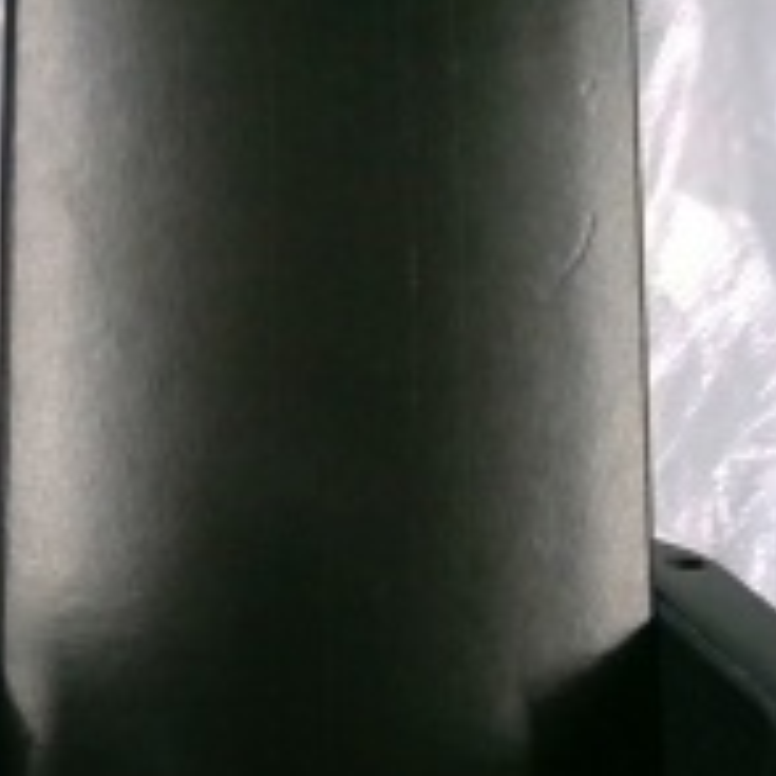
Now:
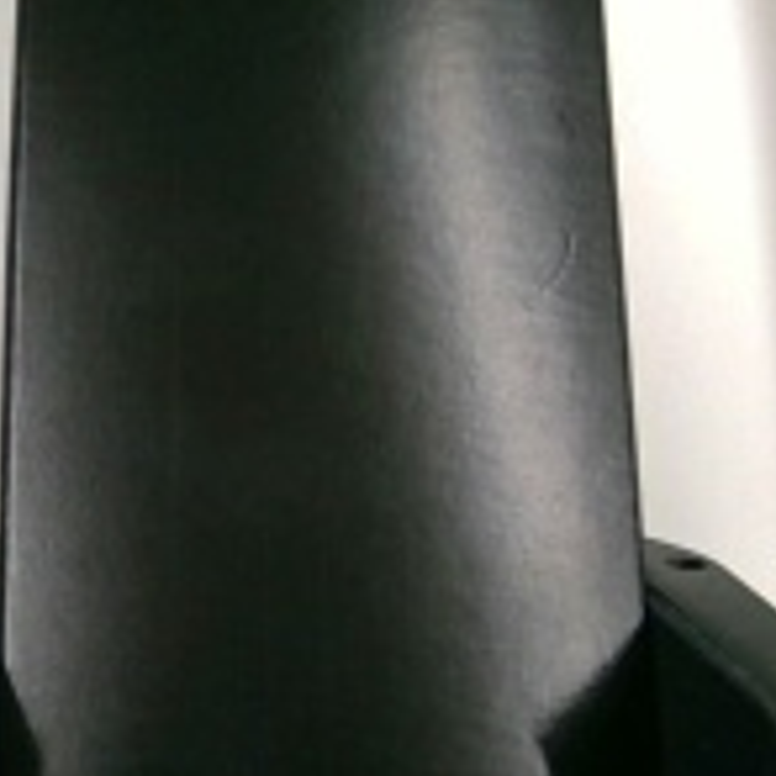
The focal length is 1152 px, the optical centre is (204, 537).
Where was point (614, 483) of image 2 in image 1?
moved
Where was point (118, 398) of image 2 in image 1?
moved
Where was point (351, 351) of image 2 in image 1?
moved
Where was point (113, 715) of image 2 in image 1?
moved
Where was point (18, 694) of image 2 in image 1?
moved
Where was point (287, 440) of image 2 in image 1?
moved
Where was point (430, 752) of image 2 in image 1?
moved
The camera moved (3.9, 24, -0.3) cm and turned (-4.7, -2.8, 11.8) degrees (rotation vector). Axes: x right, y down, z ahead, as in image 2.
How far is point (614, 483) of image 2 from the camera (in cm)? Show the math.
Same point in image 1: it moved, so can't triangulate
Estimated depth ~ 8.5 cm
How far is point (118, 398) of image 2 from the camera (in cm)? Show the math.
Same point in image 1: it moved, so can't triangulate
Estimated depth ~ 8.5 cm
